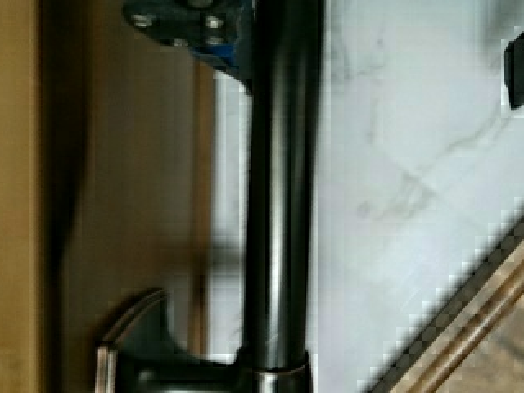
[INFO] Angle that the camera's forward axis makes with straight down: 15 deg
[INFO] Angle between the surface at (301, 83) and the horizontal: 30 deg
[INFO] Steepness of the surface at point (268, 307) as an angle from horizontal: 6 deg
